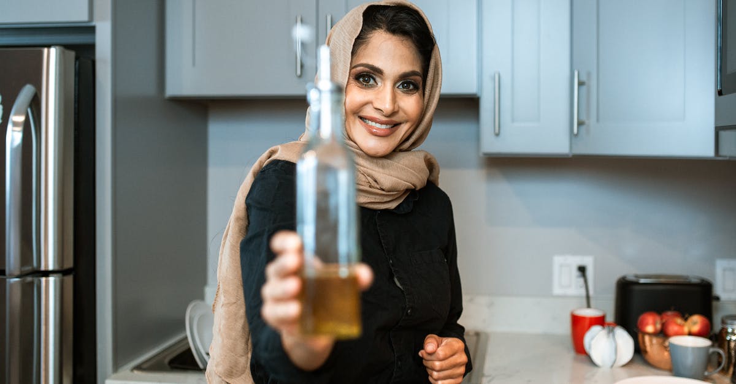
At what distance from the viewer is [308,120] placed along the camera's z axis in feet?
4.03

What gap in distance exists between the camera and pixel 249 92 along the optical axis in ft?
5.76

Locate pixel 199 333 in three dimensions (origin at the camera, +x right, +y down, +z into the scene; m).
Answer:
(-0.47, 0.39, 1.81)

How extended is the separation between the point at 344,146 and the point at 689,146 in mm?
1365

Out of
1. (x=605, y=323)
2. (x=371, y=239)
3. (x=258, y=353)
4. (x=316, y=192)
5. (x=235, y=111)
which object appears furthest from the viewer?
(x=235, y=111)

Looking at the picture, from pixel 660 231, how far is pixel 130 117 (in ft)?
4.98

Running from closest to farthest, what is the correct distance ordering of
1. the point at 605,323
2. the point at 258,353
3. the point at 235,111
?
the point at 258,353 < the point at 605,323 < the point at 235,111

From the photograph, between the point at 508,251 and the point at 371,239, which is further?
the point at 508,251

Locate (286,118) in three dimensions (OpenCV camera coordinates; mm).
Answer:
(-260, -235, 2084)

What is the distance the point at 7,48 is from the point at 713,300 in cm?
198

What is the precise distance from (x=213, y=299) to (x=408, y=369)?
117 cm

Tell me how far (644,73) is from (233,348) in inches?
45.7

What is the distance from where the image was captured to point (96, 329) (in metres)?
1.56

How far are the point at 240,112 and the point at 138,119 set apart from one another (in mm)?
487

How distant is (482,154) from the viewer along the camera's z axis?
166 centimetres

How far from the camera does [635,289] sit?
1741mm

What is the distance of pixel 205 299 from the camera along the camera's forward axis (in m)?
2.11

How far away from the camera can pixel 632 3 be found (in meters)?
1.59

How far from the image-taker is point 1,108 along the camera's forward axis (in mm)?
1433

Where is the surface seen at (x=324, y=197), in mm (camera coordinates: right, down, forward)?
(-29, 4, 443)

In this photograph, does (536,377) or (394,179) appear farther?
(536,377)

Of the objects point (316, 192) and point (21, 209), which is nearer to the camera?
point (316, 192)

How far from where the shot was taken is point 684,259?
1.92m
